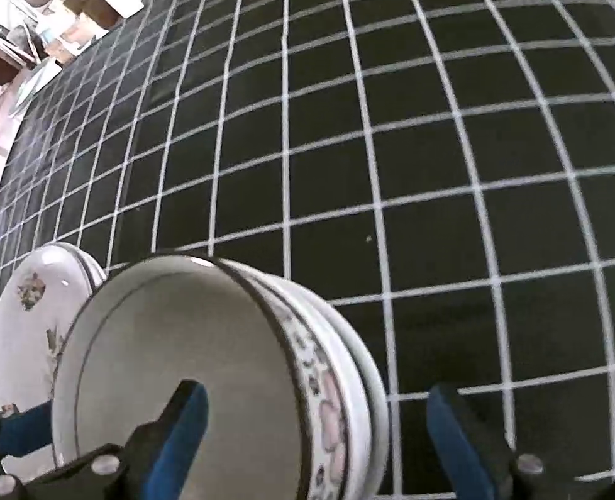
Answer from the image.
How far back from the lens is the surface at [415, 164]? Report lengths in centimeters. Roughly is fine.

20 centimetres

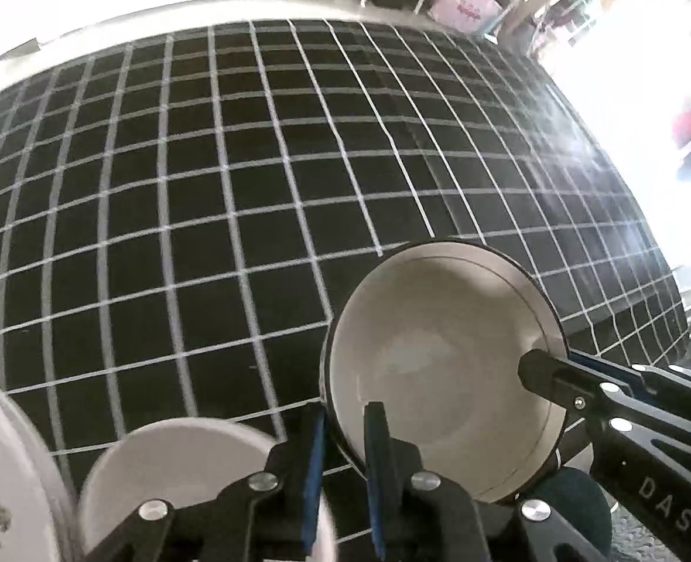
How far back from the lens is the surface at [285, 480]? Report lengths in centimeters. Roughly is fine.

8 centimetres

